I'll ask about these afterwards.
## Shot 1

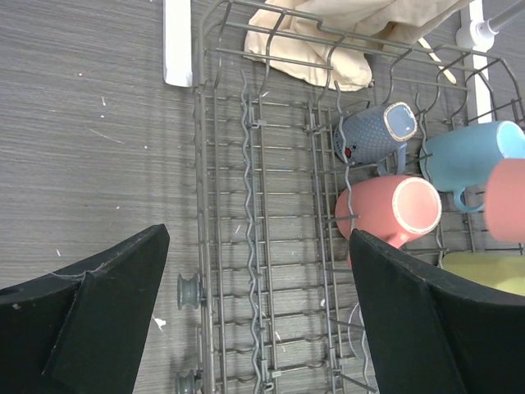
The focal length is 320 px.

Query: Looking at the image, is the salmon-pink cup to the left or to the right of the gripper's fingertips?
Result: right
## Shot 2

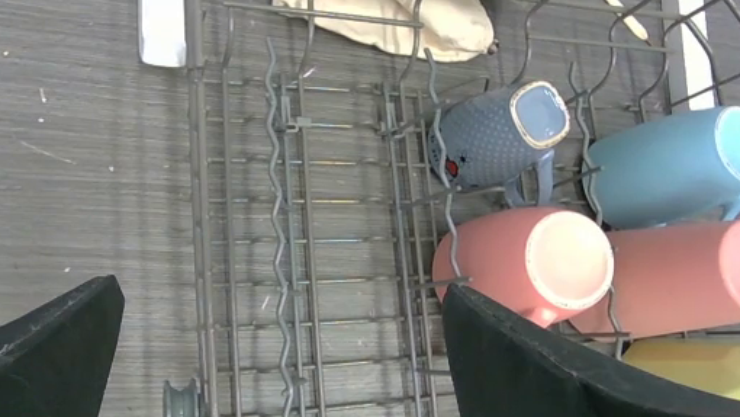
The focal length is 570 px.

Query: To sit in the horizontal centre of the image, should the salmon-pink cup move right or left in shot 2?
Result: left
